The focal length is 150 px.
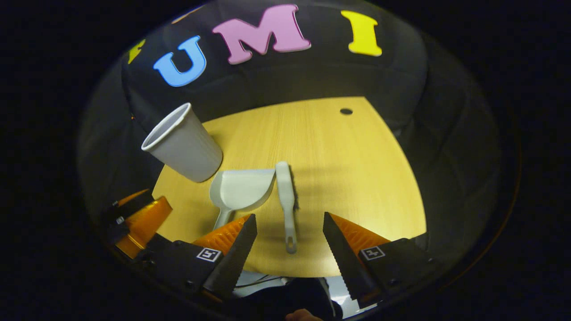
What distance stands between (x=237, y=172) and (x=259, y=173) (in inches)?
3.11

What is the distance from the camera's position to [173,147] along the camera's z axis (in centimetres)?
31.2

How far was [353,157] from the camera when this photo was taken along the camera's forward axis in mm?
387

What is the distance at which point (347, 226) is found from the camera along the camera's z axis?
4.61 inches

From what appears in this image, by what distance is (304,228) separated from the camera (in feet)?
0.986

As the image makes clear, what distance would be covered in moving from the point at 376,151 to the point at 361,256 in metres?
0.408

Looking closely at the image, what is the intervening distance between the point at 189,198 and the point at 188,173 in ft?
0.339

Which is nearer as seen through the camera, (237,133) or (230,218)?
(230,218)

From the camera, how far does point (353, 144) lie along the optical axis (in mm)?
418

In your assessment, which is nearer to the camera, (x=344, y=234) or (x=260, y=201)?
(x=344, y=234)

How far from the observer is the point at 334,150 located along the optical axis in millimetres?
416

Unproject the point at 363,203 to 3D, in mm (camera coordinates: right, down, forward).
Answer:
(188, 110, 302)

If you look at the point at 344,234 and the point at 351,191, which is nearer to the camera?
the point at 344,234

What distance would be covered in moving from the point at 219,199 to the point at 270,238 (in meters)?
0.203

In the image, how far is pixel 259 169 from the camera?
43.3 centimetres

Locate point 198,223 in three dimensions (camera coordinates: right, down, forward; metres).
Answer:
(-0.276, 0.212, 0.348)

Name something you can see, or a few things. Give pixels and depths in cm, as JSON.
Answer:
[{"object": "wooden table", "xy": [347, 178], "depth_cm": 35.1}]

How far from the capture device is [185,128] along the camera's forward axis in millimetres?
322
